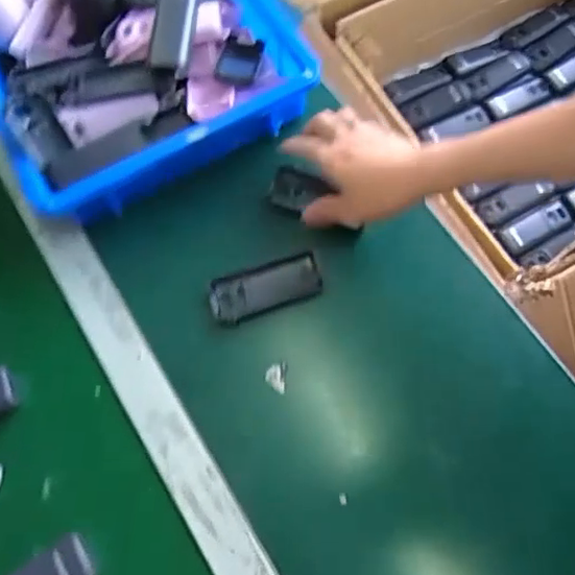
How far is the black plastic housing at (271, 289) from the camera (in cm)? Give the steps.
Endpoints: (208, 308), (321, 272)
Actual size ≈ 11.0 cm
Size in pixels = sqrt((321 - 208)^2 + (308 - 272)^2) = 119 px
Focal length ≈ 630 px
Depth = focal length * actual size / size in pixels = 630 * 11.0 / 119 = 58.2 cm
